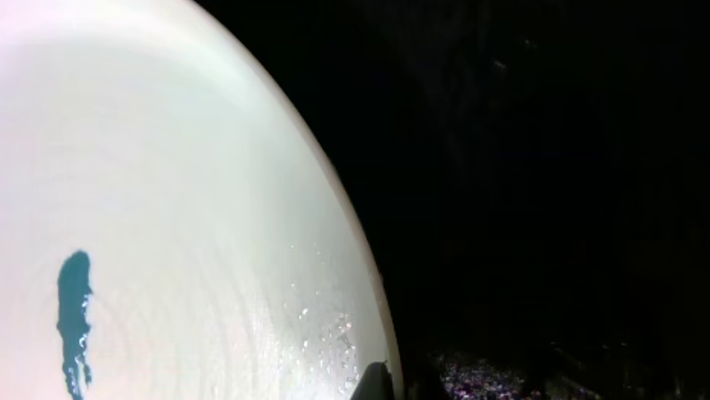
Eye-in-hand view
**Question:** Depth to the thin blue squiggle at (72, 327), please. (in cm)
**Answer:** 13.7 centimetres

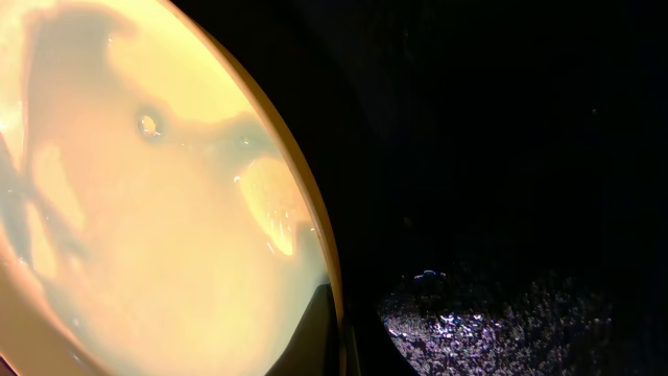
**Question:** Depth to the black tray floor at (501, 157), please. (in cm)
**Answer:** 7.4 centimetres

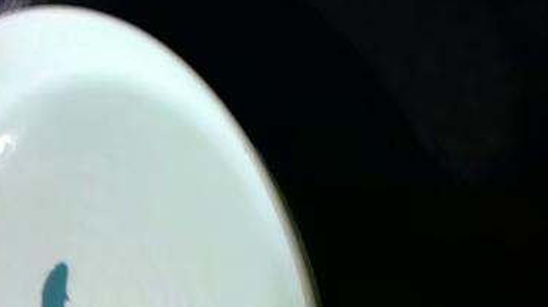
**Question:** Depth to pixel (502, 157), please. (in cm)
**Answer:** 10.1 centimetres

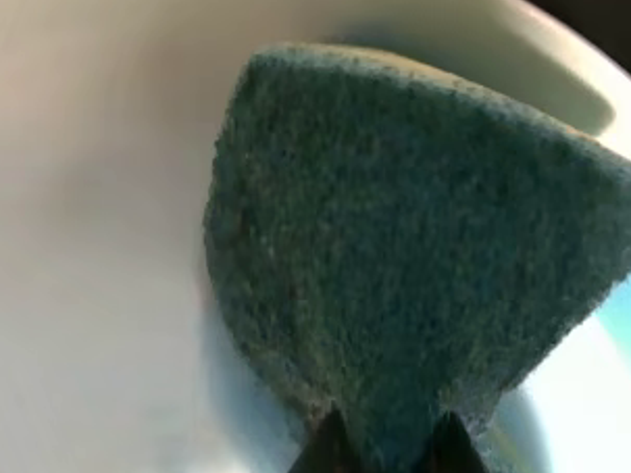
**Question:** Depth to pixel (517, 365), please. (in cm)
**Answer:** 8.9 centimetres

